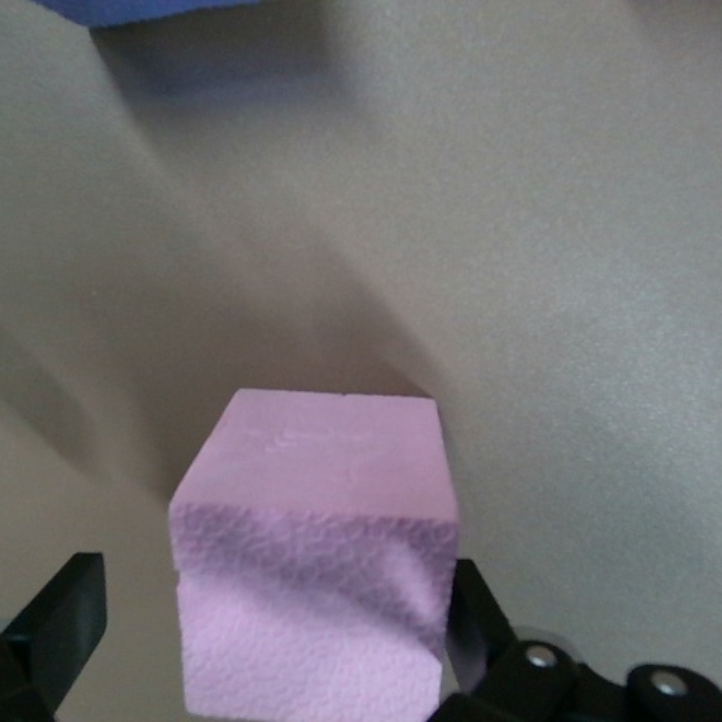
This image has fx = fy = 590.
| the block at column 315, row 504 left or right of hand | right |
